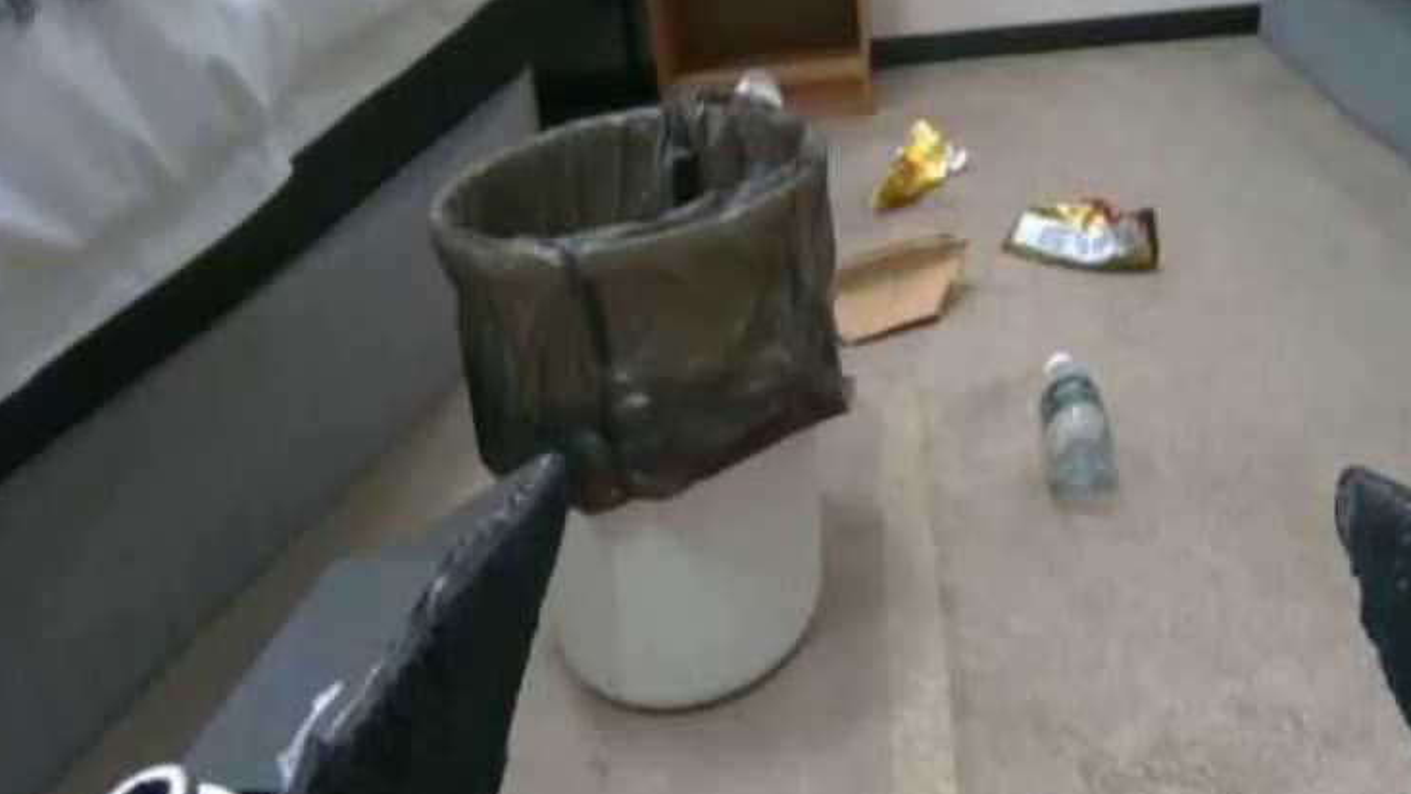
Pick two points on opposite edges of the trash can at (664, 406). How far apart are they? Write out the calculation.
Real span ≈ 21.8 cm
Edge pixels: (478, 446), (839, 369)
Span in pixels = √((839 − 478)² + (446 − 369)²) = 369 px
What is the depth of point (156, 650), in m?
0.680
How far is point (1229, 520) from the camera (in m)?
0.719
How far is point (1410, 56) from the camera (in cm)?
122.9
